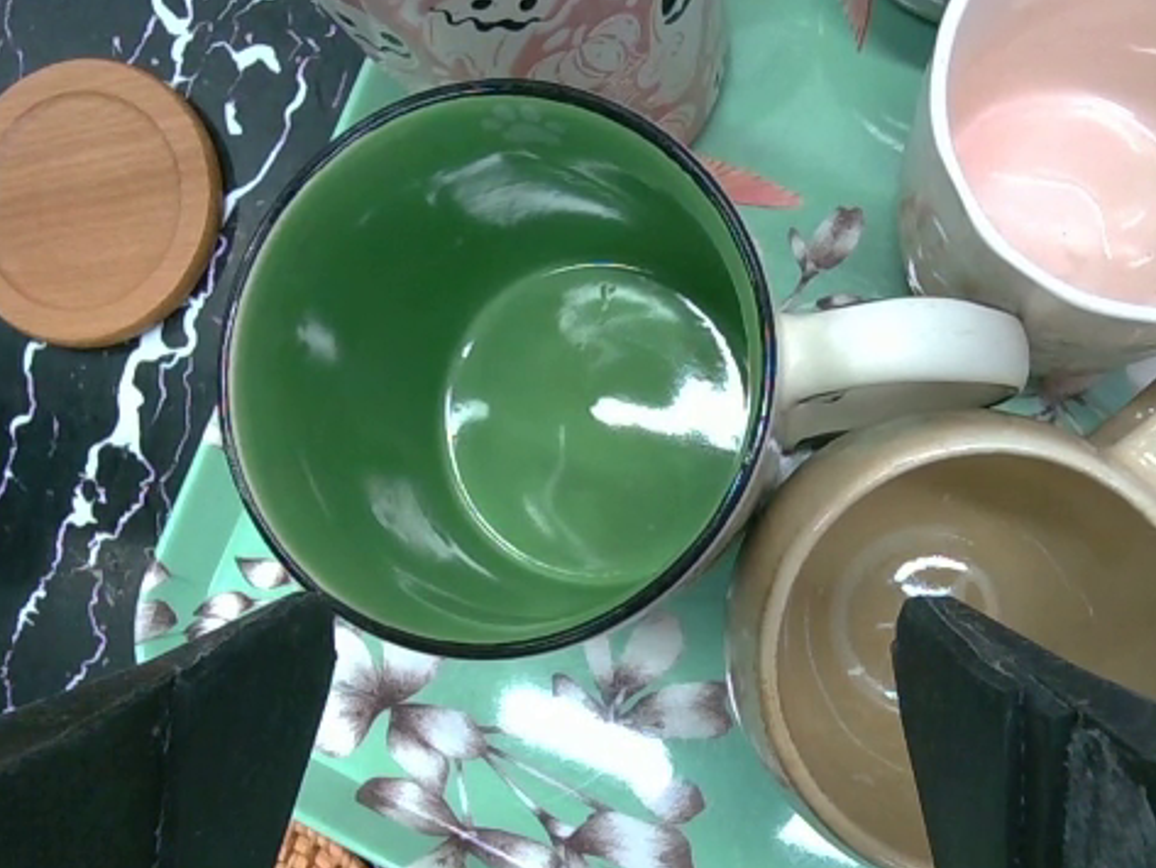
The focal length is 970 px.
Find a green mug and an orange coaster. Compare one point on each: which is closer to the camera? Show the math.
Green mug: pixel (519, 385), depth ≈ 26.8 cm
Orange coaster: pixel (89, 177), depth ≈ 29.7 cm
Comparison: 26.8 < 29.7
Closer to the camera: green mug
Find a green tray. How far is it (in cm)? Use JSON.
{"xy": [578, 793], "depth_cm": 27.6}
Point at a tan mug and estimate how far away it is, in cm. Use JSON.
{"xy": [1039, 524], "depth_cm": 21.3}
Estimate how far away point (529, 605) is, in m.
0.227
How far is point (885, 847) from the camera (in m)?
0.177
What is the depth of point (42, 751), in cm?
8.2
